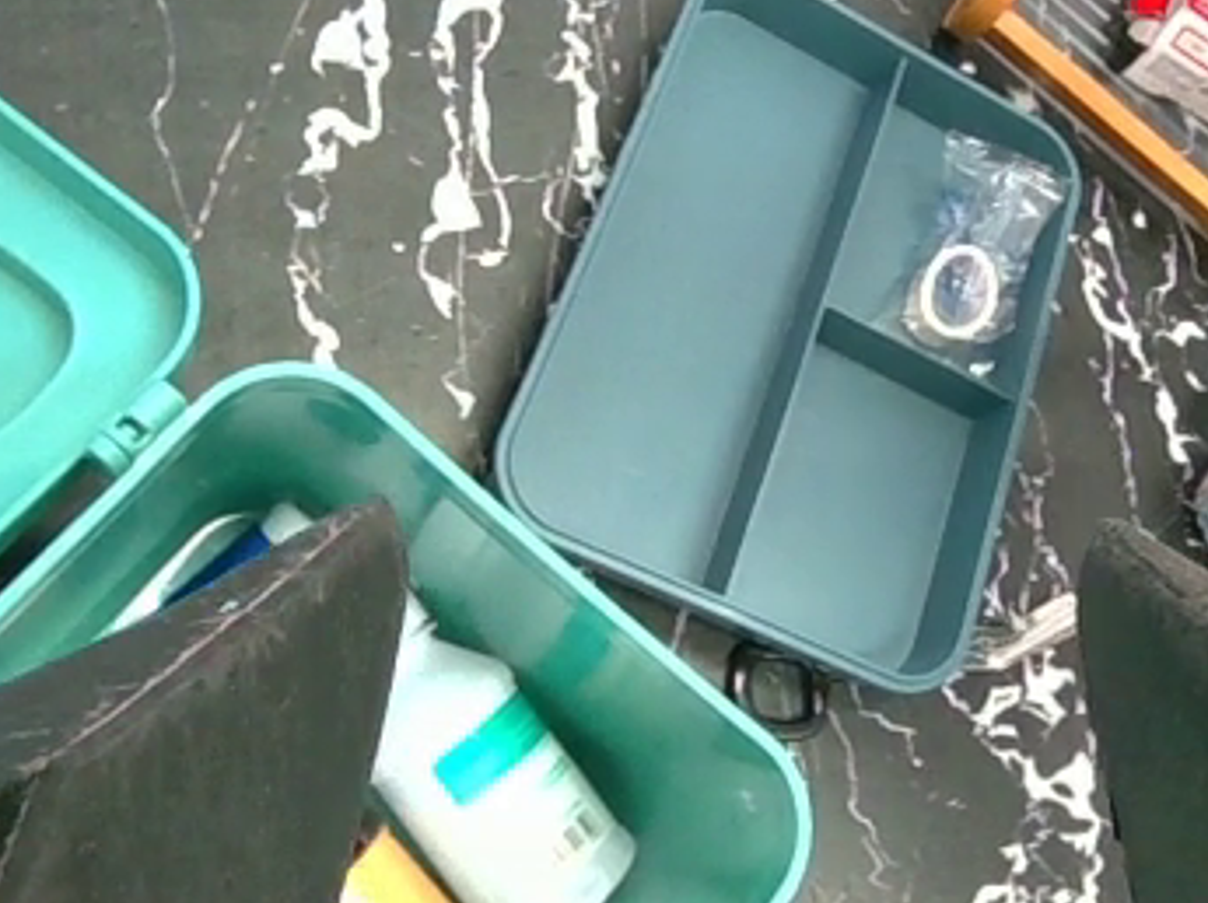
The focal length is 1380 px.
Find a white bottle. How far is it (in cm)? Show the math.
Pixel: (481, 785)
Endpoints: (403, 827), (544, 724)
Span in pixels = √((544 - 403)² + (827 - 724)²) = 175 px
Physical span ≈ 4.2 cm
Distance = focal length · physical span / span in pixels = 1380 · 4.2 / 175 = 33.1 cm
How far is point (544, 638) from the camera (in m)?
0.323
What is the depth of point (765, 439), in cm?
43.4
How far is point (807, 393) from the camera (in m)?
0.454
